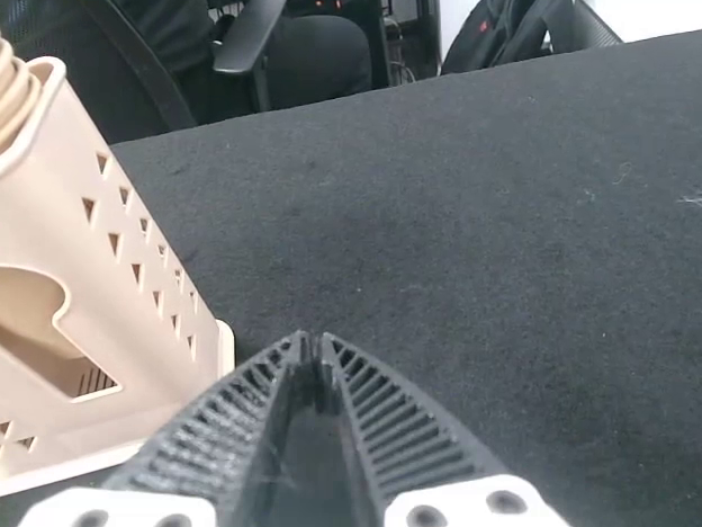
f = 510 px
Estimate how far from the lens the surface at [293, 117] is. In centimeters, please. 38.4 centimeters.
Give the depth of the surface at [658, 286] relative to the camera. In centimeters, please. 23.8 centimeters.
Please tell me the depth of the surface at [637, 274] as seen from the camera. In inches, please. 9.6 inches.
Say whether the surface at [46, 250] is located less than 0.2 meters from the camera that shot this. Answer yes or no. Yes.
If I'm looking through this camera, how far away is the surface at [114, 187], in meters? 0.183 meters.
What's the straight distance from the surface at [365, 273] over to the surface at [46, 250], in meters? 0.160 meters.
